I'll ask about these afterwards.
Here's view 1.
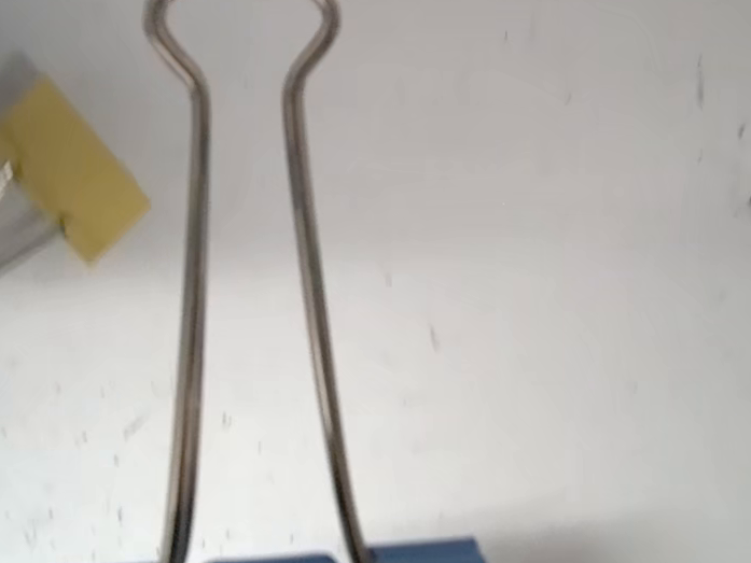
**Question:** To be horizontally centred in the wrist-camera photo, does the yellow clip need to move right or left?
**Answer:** right

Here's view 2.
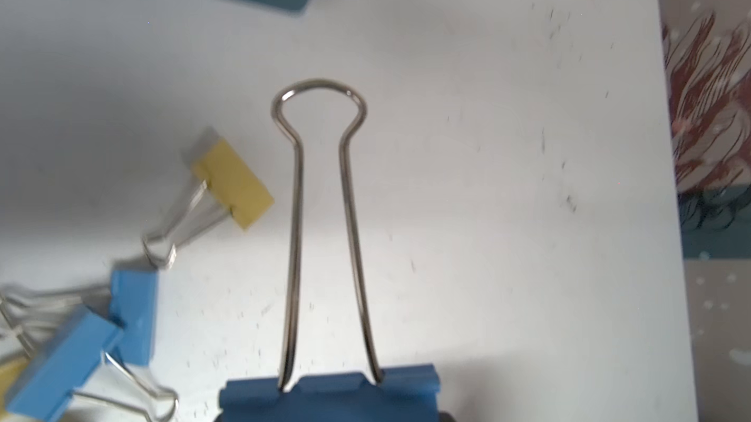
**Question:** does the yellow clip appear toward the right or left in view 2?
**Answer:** left

